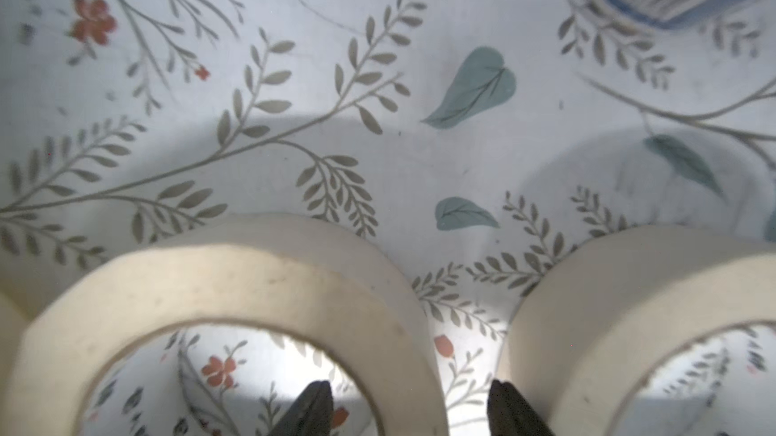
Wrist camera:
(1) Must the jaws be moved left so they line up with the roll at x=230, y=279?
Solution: Yes
